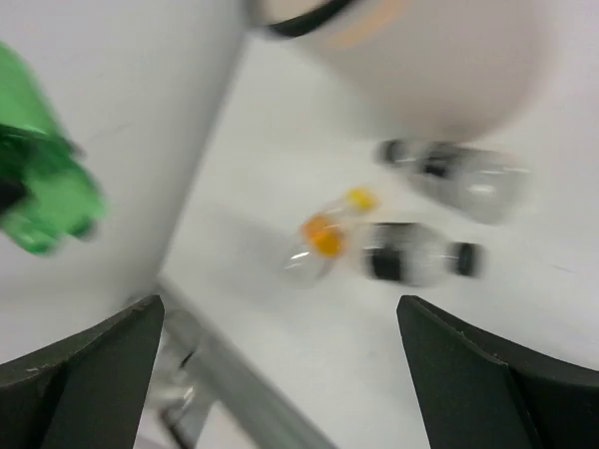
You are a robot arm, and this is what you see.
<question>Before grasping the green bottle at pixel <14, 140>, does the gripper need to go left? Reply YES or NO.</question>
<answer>YES</answer>
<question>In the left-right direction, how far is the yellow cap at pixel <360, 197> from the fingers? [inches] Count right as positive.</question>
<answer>3.8</answer>
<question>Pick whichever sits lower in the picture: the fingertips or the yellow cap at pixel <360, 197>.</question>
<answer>the fingertips</answer>
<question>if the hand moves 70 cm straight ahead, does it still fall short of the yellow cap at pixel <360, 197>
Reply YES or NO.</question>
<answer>NO</answer>
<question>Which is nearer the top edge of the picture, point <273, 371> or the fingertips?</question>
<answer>the fingertips</answer>
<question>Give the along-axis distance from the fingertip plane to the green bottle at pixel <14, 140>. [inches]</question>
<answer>4.3</answer>
